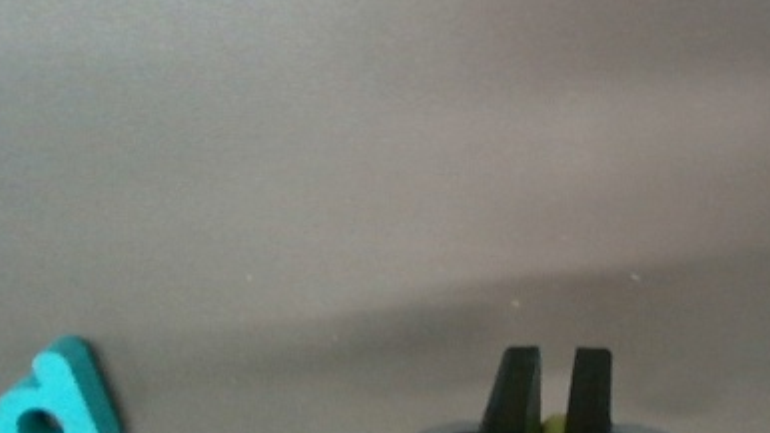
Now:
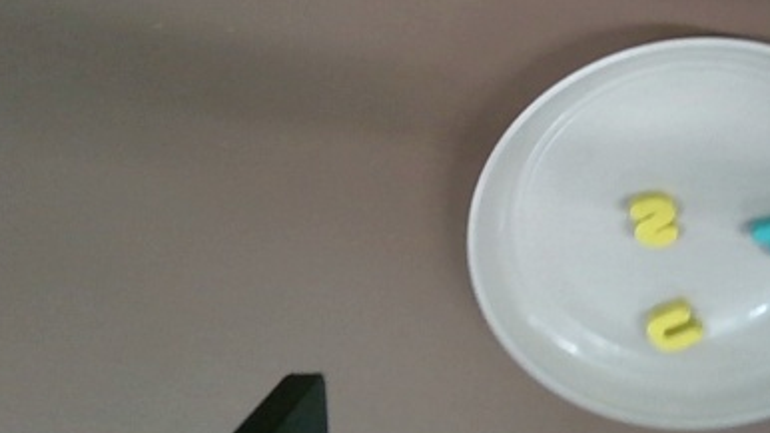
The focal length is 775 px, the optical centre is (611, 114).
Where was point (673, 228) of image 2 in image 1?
out of view
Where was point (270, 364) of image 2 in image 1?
out of view
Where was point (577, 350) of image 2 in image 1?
out of view
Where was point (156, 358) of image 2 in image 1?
out of view
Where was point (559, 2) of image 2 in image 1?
out of view
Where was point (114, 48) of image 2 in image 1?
[450, 357]
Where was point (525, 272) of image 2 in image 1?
out of view
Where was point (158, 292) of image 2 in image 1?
out of view
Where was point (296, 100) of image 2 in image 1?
[747, 357]
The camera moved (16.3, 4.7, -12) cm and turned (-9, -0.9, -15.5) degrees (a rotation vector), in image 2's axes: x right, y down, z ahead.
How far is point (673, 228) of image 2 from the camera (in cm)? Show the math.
Same point in image 1: out of view, so can't triangulate
Depth by eye ≈ 34.4 cm
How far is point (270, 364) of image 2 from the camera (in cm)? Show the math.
Same point in image 1: out of view, so can't triangulate
Depth by eye ≈ 39.5 cm
